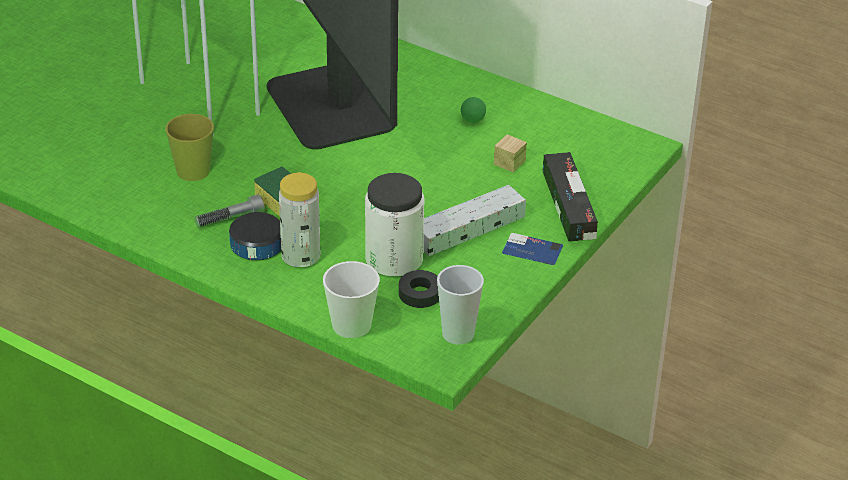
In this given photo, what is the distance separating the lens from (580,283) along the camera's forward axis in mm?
3381

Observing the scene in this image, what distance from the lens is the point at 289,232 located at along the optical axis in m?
2.749

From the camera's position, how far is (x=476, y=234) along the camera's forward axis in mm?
2856

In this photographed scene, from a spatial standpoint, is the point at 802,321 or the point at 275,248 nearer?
the point at 275,248

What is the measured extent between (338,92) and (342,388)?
0.783m

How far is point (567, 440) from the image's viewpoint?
3538mm

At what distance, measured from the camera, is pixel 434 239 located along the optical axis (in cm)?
280.6

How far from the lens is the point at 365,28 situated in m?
2.835

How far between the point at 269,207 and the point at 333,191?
11.2 cm

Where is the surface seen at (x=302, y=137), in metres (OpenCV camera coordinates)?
(-0.204, -0.172, 3.042)

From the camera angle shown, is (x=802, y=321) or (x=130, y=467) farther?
(x=802, y=321)

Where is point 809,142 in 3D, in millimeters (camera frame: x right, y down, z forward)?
(919, -232, 4315)

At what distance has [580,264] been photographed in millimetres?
2841

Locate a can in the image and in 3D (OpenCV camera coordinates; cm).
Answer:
(255, 236), at (-26.0, -0.5, 279.8)

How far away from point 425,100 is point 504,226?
0.368 metres

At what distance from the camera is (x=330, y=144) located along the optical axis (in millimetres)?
3034

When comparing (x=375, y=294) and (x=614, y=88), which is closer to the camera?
(x=375, y=294)

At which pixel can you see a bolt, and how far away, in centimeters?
[231,211], 286.5 centimeters

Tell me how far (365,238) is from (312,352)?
3.211 ft
